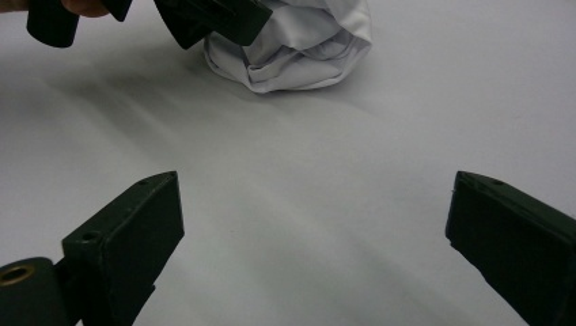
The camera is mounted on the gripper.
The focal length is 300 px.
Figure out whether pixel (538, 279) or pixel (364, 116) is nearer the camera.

Pixel (538, 279).

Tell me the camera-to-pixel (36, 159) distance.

Roughly 16.4 centimeters.

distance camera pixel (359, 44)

Roughly 17.6 centimeters.

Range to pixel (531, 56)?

Roughly 22.7 centimeters.

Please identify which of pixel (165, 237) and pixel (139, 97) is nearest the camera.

Pixel (165, 237).

